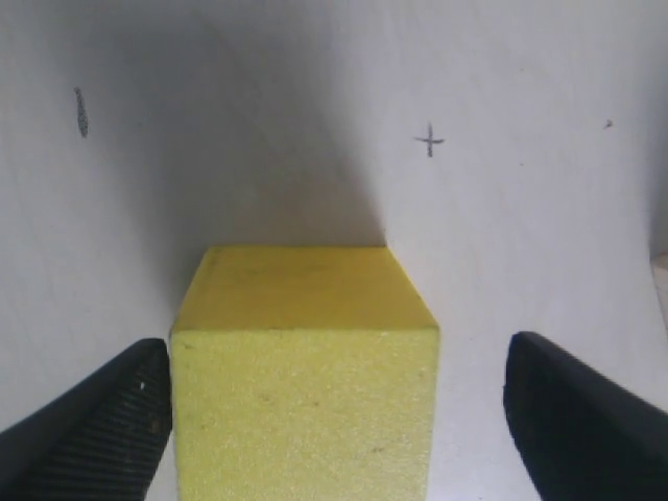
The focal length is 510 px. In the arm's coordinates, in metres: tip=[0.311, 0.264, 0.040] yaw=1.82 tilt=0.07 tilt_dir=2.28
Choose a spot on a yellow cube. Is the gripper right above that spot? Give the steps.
Yellow cube: pixel (305, 402)
Going straight down, the gripper lands at: (339, 374)
Error right in the picture ~ -0.007 m
Error up in the picture ~ -0.004 m
Picture right, in the arm's axes = (cos(yaw), sin(yaw)) = (cos(1.82), sin(1.82)) = (-0.247, 0.969)
Picture up, in the arm's axes = (-sin(yaw), cos(yaw)) = (-0.969, -0.247)
Move = error right * picture right + error up * picture up = -0.007 * (-0.247, 0.969) + (-0.004) * (-0.969, -0.247) = (0.006, -0.006) m
New position = tip + move = (0.311, 0.264) + (0.006, -0.006) = (0.317, 0.258) m
Length of the move = sqrt(0.006**2 + (-0.006)**2) = 0.008 m
Lined up (within 0.02 m)? 0.008 < 0.02, so yes
